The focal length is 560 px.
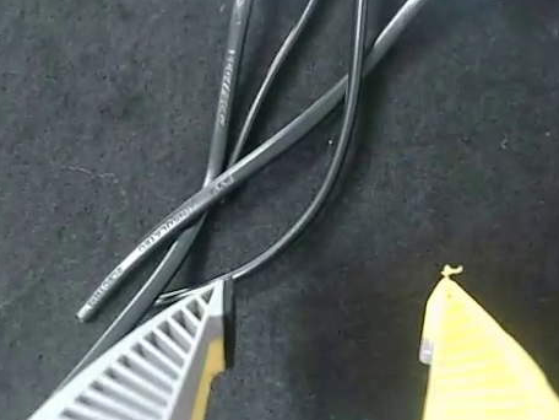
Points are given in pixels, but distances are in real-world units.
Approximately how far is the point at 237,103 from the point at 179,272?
0.164ft

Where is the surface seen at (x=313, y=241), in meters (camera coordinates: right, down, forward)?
(0.009, 0.008, 0.148)

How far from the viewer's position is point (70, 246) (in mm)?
163

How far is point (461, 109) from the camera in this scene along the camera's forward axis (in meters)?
0.145

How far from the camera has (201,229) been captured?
0.503 ft

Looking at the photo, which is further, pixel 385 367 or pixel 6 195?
pixel 6 195

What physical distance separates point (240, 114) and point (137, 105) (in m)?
0.033

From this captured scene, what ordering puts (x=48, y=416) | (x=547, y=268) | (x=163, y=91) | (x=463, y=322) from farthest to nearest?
1. (x=163, y=91)
2. (x=547, y=268)
3. (x=463, y=322)
4. (x=48, y=416)

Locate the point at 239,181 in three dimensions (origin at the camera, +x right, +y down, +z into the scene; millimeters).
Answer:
(-11, -8, 149)

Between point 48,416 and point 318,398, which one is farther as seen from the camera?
point 318,398

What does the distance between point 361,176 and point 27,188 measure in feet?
0.331

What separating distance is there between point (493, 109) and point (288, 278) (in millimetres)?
67

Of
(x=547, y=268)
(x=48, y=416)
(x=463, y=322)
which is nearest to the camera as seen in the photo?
(x=48, y=416)

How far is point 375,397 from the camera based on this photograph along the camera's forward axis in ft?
0.457

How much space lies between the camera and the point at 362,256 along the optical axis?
0.145 m

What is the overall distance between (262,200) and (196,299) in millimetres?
46

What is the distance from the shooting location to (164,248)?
0.154 meters

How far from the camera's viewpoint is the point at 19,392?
0.160m

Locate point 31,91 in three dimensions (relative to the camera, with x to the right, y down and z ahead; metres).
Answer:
(-0.078, -0.037, 0.173)

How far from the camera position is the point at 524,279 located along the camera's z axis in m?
0.136

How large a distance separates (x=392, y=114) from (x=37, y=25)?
116 millimetres

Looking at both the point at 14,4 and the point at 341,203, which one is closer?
the point at 341,203

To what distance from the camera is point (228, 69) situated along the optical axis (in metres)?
0.152
